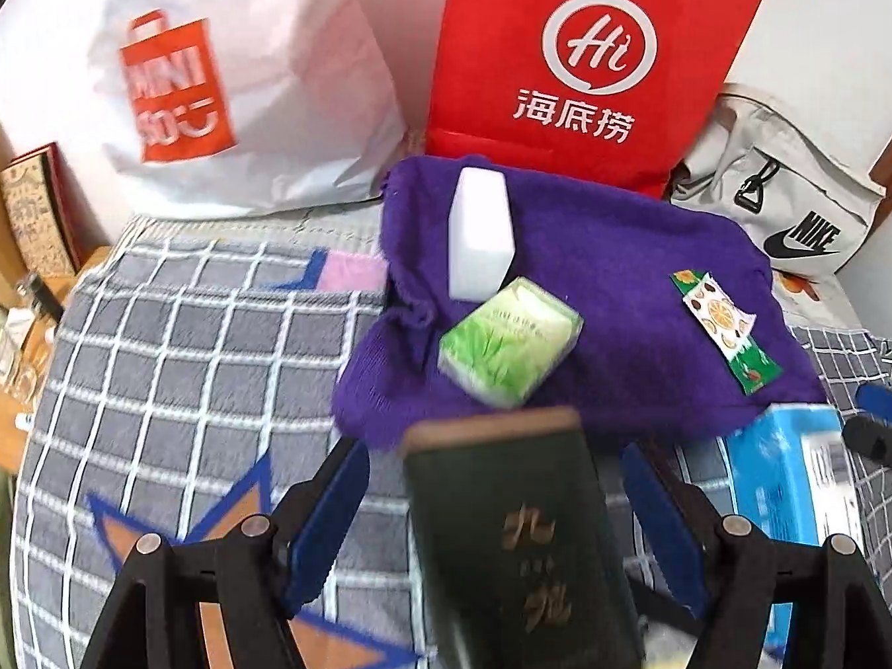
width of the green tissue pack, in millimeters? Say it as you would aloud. Fifty-five millimetres.
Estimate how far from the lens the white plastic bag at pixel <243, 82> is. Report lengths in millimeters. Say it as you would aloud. One hundred fifty-five millimetres.
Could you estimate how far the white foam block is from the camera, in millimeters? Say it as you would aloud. Two hundred thirty-three millimetres.
